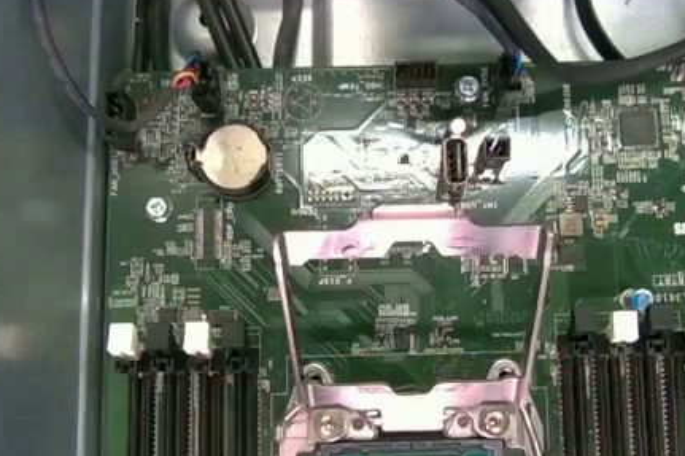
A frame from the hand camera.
The coin battery width (inches)? Answer in JSON.
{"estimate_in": 0.9}
How far does the coin battery lie from the point of view of this shot (inches)? Answer in JSON.
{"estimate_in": 7.3}
